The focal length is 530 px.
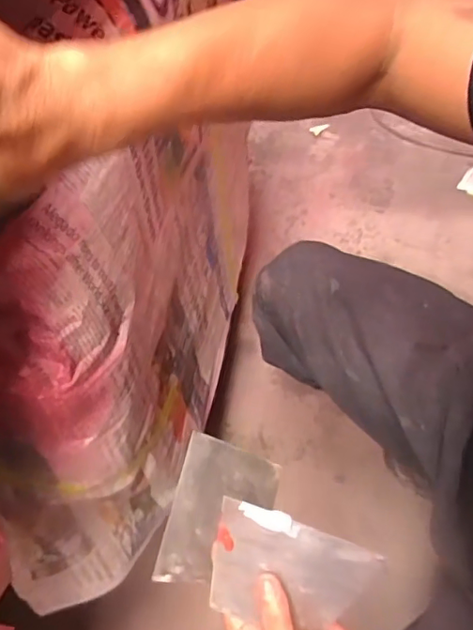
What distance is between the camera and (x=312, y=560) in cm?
42.2

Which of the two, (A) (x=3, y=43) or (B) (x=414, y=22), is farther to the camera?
(B) (x=414, y=22)

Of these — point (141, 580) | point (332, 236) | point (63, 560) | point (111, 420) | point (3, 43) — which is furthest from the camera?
point (332, 236)

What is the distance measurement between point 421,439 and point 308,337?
0.561 feet

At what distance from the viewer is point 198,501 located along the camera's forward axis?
0.449m

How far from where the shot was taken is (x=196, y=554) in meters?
0.447

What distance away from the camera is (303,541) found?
1.376 ft

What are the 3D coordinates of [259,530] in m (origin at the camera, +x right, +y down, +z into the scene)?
(0.018, 0.168, 0.419)

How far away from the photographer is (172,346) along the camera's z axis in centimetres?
62.8

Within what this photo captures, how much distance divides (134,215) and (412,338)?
1.121ft

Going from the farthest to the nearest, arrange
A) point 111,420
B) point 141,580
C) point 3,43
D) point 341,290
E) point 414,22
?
point 141,580, point 341,290, point 111,420, point 414,22, point 3,43

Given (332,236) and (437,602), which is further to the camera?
(332,236)

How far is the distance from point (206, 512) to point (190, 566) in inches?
1.81

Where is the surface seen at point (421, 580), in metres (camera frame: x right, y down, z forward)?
(0.266, 0.382, 0.775)

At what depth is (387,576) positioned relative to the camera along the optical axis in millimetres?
783

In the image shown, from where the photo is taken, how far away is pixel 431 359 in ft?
1.947

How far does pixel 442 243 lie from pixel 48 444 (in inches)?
37.56

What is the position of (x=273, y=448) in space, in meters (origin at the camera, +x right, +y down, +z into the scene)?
(0.064, 0.231, 0.925)

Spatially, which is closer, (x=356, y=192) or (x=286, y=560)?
(x=286, y=560)

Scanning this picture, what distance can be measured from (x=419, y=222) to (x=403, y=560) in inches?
27.69

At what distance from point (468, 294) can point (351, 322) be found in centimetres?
58.6

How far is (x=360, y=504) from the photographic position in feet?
2.746

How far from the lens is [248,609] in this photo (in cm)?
43.2
